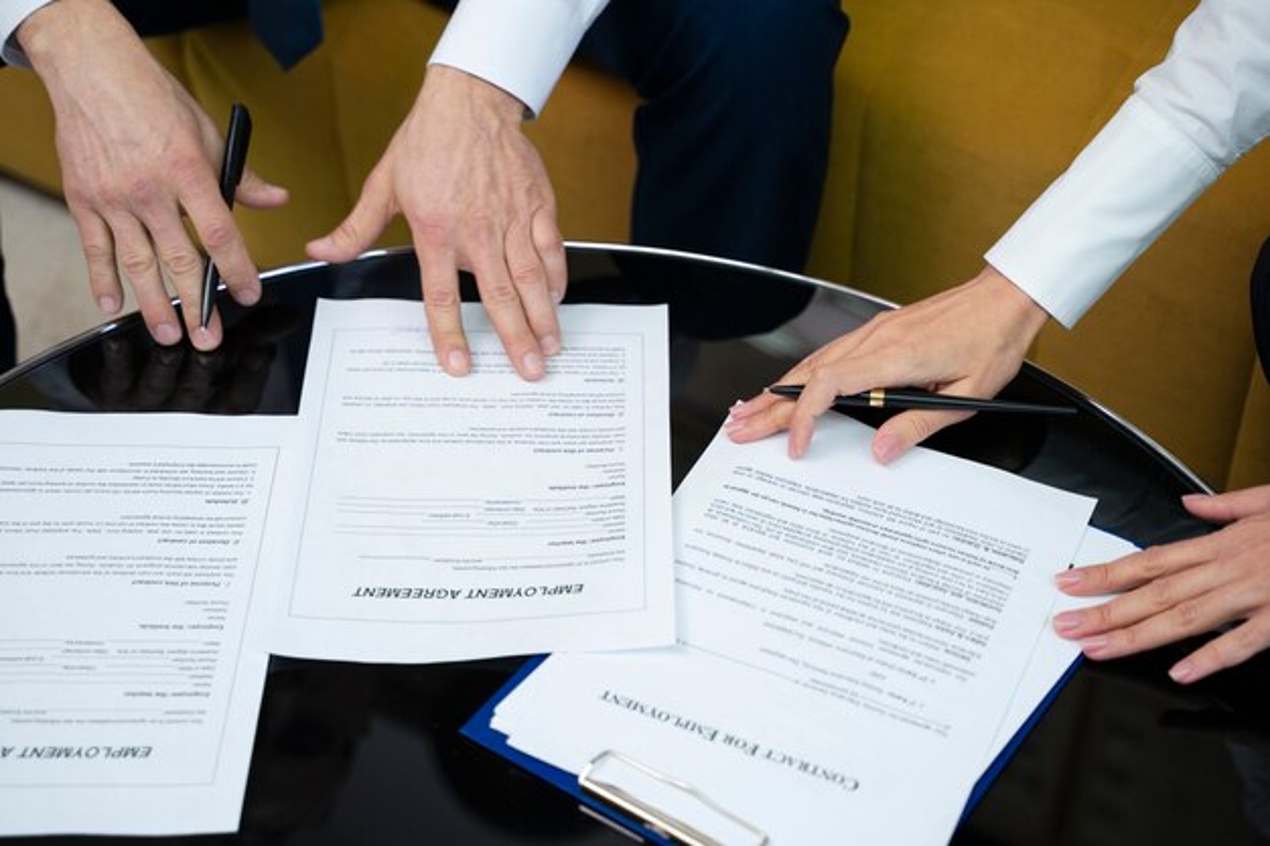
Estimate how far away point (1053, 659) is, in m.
0.666
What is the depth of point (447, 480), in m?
0.753
